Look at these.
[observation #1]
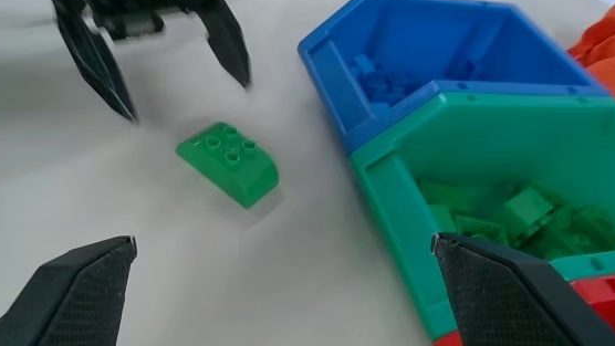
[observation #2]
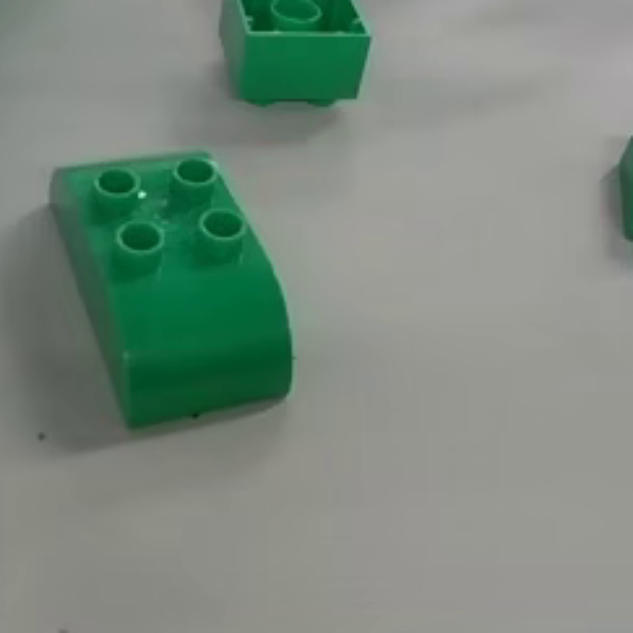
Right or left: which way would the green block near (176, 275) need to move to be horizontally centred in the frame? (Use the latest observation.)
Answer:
right
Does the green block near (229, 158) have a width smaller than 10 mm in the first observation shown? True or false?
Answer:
false
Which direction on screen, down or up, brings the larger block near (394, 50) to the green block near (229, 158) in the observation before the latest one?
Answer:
down
